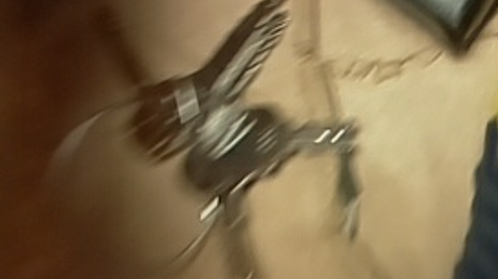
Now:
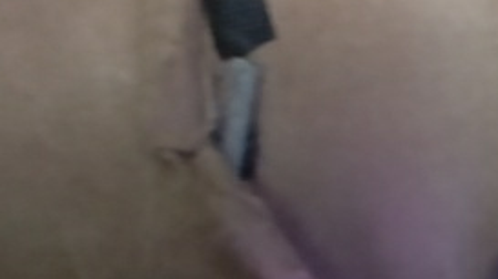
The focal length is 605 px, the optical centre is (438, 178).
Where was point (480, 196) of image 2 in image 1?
[429, 241]
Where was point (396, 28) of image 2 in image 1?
[398, 188]
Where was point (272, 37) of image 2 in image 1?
[360, 193]
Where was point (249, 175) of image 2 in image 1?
[353, 237]
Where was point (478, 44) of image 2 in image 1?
[425, 191]
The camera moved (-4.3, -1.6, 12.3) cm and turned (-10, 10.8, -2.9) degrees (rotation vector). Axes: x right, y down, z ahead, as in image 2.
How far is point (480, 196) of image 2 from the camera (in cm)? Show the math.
Same point in image 1: (429, 241)
Lens distortion: small
Corrected for the turn = (429, 241) rotated by (10, -10.8, 2.9) degrees = (313, 132)
Disparity in x = 313 − 480 = -167 px
Pixels from centre = 313 − 438 = -125 px
Depth = (focal length × move right − pixels from centre × move ahead) ÷ disparity = (605 × (-4.3) − (-125) × 12.3) ÷ (-167) = (-2601.5 − (-1537.5)) ÷ (-167) = -1064 ÷ (-167) = 6.4 cm
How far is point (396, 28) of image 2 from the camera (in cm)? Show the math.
Same point in image 1: (398, 188)
Lens distortion: small
Corrected for the turn = (398, 188) rotated by (10, -10.8, 2.9) degrees = (281, 75)
Disparity in x = 281 − 396 = -115 px
Pixels from centre = 281 − 438 = -157 px
Depth = (focal length × move right − pixels from centre × move ahead) ÷ disparity = (605 × (-4.3) − (-157) × 12.3) ÷ (-115) = (-2601.5 − (-1931.1)) ÷ (-115) = -670.4 ÷ (-115) = 5.8 cm
